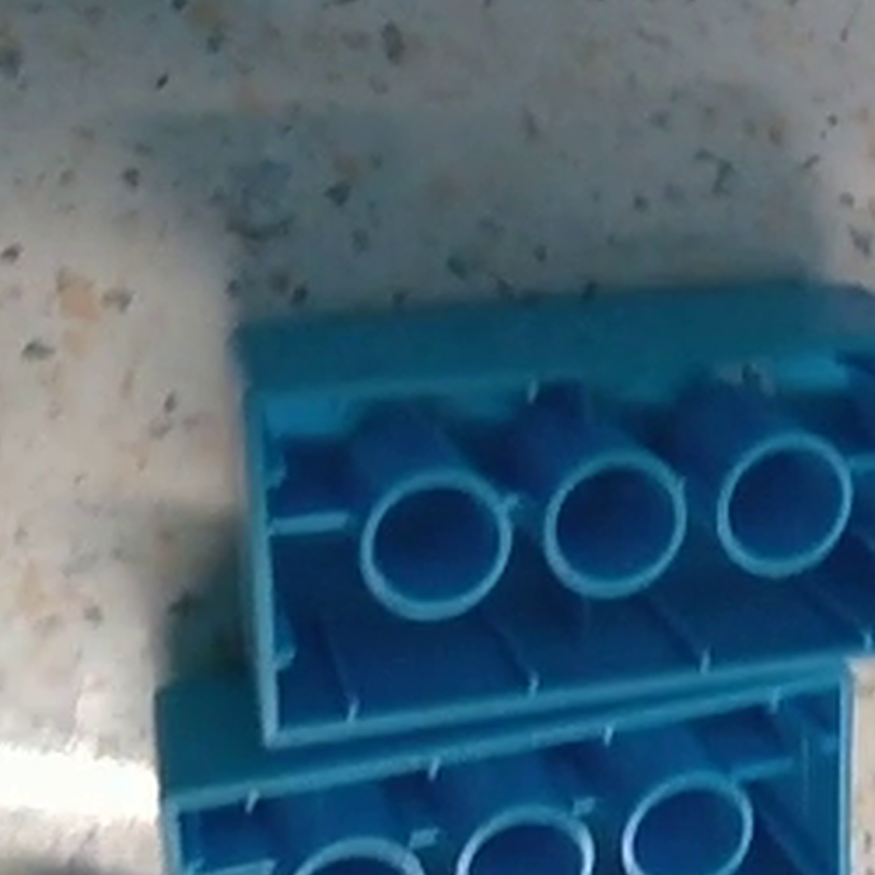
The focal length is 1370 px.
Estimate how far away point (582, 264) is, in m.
0.136
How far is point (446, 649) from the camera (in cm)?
12.0
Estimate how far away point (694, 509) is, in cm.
12.3
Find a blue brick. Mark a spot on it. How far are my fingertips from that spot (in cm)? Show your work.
Where the fingertips would meet: pixel (410, 792), depth: about 9.3 cm
Blue brick: pixel (551, 505), depth: about 11.5 cm
Forward = object depth - fingertip depth = 11.5 - 9.3 = 2.2 cm
Right of the fingertips: about 1.2 cm
Down from the fingertips: about -1.6 cm
Straight-line distance = sqrt(forward^2 + right^2 + down^2) = sqrt(2.2^2 + 1.2^2 + (-1.6)^2) = 3.0 cm
